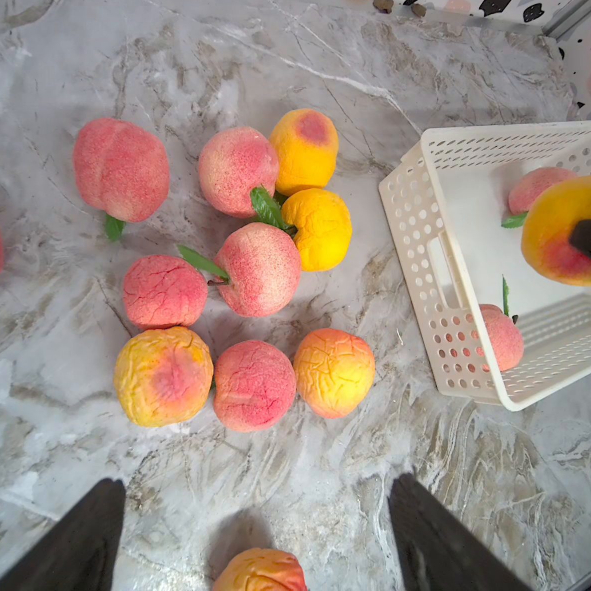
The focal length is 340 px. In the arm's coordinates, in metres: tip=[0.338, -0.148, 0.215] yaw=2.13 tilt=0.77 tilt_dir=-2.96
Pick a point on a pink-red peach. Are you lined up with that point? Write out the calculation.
Pink-red peach: pixel (120, 164)
Where the gripper would land if it went straight down: (175, 424)
Offset right in the image ≈ -0.055 m
Offset up in the image ≈ 0.172 m
Image right, in the arm's axes = (cos(yaw), sin(yaw)) = (cos(2.13), sin(2.13)) = (-0.531, 0.848)
Image up, in the arm's axes = (-sin(yaw), cos(yaw)) = (-0.848, -0.531)
Move = offset right × image right + offset up × image up = -0.055 × (-0.531, 0.848) + 0.172 × (-0.848, -0.531) = (-0.117, -0.138) m
Goal = tip + move = (0.338, -0.148) + (-0.117, -0.138) = (0.221, -0.286) m
Length of the move = √((-0.117)² + (-0.138)²) = 0.181 m
Lined up (within 0.02 m)? 0.181 ≥ 0.02, so no
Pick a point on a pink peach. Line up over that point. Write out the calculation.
Pink peach: pixel (254, 374)
Where the gripper would land if it went straight down: (175, 424)
Offset right in the image ≈ 0.046 m
Offset up in the image ≈ 0.036 m
Image right, in the arm's axes = (cos(yaw), sin(yaw)) = (cos(2.13), sin(2.13)) = (-0.531, 0.848)
Image up, in the arm's axes = (-sin(yaw), cos(yaw)) = (-0.848, -0.531)
Move = offset right × image right + offset up × image up = 0.046 × (-0.531, 0.848) + 0.036 × (-0.848, -0.531) = (-0.055, 0.020) m
Goal = tip + move = (0.338, -0.148) + (-0.055, 0.020) = (0.283, -0.128) m
Length of the move = √((-0.055)² + 0.020²) = 0.059 m
Lined up already (within 0.02 m)? 0.059 ≥ 0.02, so no
